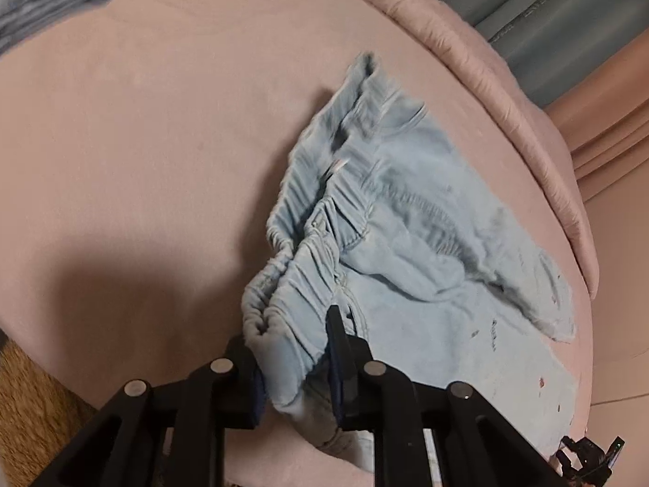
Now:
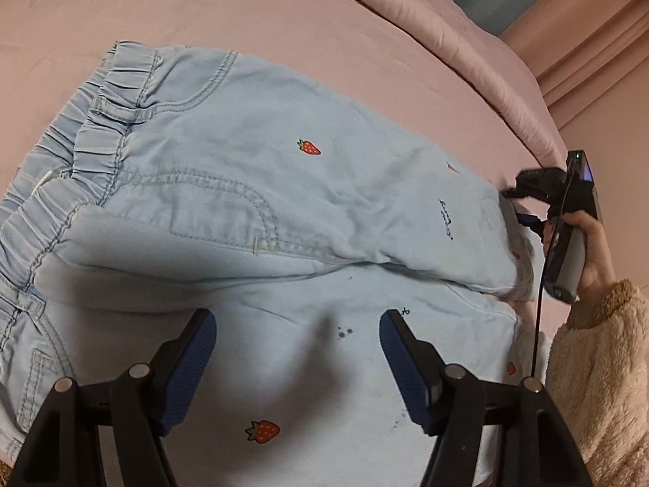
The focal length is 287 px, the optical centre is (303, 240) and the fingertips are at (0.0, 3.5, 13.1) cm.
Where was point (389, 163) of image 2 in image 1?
[490, 216]
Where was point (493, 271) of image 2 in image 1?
[540, 304]
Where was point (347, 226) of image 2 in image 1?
[482, 253]
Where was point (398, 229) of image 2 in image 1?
[505, 259]
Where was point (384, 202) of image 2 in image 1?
[500, 240]
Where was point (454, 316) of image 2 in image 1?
[519, 332]
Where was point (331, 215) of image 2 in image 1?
[476, 244]
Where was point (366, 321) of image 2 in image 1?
[484, 325]
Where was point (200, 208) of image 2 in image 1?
[418, 224]
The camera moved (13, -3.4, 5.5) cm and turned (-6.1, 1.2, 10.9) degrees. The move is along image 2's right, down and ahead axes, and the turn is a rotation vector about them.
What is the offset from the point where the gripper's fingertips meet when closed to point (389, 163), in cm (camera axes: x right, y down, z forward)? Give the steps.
Match in image 1: (490, 216)
Lens distortion: too large to triangulate
Depth by eye ≈ 23.6 cm
Right of the camera ≈ 7.5 cm
Down from the camera ≈ -6.7 cm
Offset = (right, down, depth) - fingertips = (7.5, -6.7, 23.6) - (0.0, 3.5, 13.1) = (7.5, -10.2, 10.5) cm
Between the fingers? no
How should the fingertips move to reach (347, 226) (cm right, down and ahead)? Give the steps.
Match in image 1: (482, 253)
Lens distortion: too large to triangulate
Depth by eye ≈ 18.2 cm
Right of the camera = (x - centre x) * depth / focal length = (347 - 303) * 18.2 / 287 = 2.8 cm
Down from the camera = (y - centre y) * depth / focal length = (226 - 240) * 18.2 / 287 = -0.9 cm
Offset = (right, down, depth) - fingertips = (2.8, -0.9, 18.2) - (0.0, 3.5, 13.1) = (2.8, -4.4, 5.1) cm
Between the fingers? no
